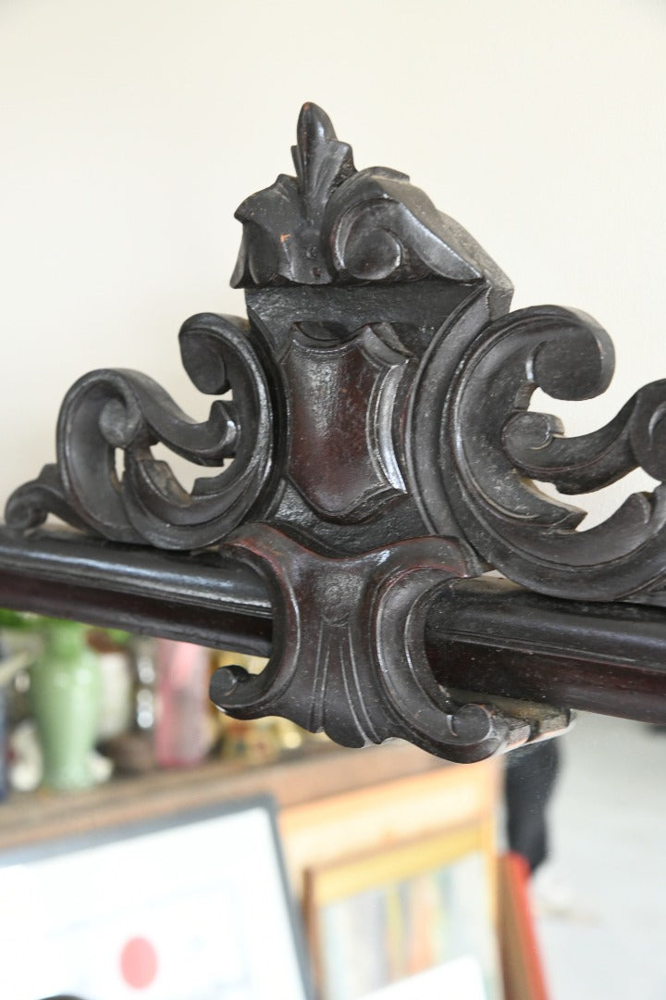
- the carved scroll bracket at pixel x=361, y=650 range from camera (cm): 82.4
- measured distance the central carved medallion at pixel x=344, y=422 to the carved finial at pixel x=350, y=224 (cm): 9.9
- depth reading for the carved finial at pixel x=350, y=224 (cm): 79.7
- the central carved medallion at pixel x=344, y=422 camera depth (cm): 83.2
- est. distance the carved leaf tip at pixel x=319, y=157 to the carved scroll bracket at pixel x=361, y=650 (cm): 24.1
